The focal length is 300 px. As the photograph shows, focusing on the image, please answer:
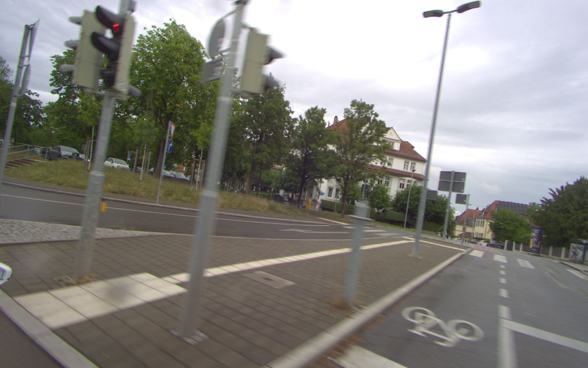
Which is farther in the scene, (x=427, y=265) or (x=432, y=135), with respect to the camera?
(x=432, y=135)

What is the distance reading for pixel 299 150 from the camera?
2737 cm

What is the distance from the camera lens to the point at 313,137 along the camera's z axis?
85.4 ft

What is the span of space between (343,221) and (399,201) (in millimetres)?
28553

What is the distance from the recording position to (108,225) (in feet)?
25.2

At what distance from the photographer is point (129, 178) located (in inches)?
704

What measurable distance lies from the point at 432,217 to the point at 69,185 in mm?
47768

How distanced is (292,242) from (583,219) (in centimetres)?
4645

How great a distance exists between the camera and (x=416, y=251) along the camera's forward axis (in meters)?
9.98

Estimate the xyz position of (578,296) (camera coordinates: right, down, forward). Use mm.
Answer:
(7530, 2655, 8028)

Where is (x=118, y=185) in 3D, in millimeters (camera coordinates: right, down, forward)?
(-9599, -361, 16408)

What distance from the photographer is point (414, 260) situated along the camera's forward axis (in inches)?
355

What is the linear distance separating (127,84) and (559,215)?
1995 inches

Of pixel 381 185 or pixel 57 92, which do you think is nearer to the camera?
pixel 57 92

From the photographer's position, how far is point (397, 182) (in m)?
51.1

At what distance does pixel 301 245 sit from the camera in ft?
27.2

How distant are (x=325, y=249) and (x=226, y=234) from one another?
294cm

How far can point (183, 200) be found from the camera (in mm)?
16192

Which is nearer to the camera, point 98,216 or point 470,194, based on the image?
point 98,216

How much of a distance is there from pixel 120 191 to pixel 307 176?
656 inches

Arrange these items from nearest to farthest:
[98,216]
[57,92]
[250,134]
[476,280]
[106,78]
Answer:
[106,78]
[98,216]
[476,280]
[250,134]
[57,92]

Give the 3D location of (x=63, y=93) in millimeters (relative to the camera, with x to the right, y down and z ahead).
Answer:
(-19445, -7957, 25338)

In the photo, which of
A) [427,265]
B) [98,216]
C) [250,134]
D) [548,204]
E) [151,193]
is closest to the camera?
[98,216]
